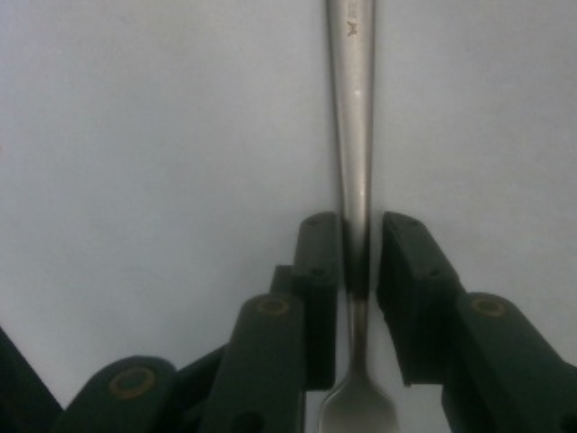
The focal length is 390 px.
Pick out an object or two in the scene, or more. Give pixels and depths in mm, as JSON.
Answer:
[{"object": "fork", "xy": [354, 136], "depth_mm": 102}]

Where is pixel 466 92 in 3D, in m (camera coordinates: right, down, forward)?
(0.048, -0.033, 0.102)

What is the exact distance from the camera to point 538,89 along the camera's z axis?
10.0 centimetres

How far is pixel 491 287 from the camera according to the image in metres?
0.108

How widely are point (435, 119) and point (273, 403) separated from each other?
0.279 feet

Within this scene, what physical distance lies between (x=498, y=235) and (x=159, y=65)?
0.343ft

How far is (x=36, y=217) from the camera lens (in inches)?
4.64

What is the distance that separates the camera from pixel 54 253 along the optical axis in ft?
0.390

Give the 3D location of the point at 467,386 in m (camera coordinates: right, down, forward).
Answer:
(0.028, 0.027, 0.060)

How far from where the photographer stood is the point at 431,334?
69mm

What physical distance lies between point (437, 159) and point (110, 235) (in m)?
0.095

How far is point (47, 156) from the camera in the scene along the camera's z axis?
11.5cm

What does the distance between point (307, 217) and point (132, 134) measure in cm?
5.3

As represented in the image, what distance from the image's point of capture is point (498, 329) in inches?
2.33

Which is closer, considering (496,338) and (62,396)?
(496,338)

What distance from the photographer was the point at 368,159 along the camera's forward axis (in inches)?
4.09

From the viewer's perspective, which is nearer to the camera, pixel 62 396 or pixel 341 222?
pixel 341 222

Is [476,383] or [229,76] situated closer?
[476,383]
